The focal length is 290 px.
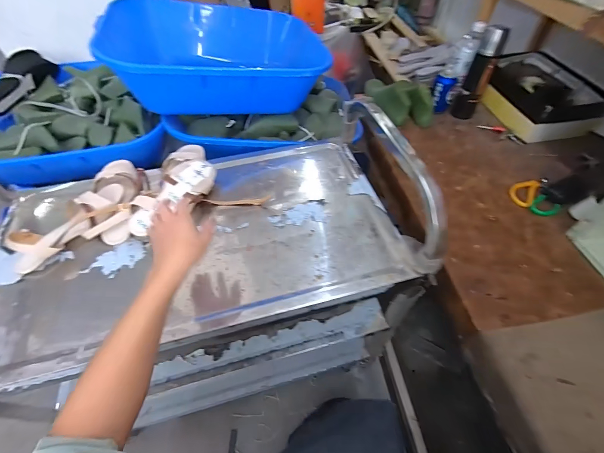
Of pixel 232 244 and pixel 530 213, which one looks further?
pixel 530 213

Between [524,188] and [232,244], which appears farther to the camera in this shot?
[524,188]

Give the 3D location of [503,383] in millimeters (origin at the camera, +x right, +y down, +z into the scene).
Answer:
(321, 251, 467)

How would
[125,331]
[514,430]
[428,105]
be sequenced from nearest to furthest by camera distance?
[125,331] → [514,430] → [428,105]

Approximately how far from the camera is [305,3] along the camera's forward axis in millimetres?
1356

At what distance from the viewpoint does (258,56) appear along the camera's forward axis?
1.088m

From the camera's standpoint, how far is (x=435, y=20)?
1.484m

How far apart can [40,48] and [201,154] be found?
0.951 metres

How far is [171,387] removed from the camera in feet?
2.211

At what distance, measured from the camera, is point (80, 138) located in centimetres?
85.1

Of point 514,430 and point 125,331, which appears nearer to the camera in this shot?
point 125,331

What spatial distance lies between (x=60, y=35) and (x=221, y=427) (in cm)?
156.5

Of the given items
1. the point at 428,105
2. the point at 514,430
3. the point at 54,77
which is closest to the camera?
the point at 514,430

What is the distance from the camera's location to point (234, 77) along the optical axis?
2.347 feet

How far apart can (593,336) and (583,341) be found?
2.2cm

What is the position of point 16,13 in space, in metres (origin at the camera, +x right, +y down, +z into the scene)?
(-0.989, -0.739, 1.010)

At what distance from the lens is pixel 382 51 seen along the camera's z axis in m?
1.286

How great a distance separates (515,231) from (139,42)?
3.785ft

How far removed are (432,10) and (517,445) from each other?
1.791m

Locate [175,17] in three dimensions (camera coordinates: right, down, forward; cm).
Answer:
(-44.9, -74.0, 103.3)

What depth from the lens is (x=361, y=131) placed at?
0.897 meters

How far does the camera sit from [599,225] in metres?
0.581

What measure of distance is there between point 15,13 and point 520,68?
176.2 cm
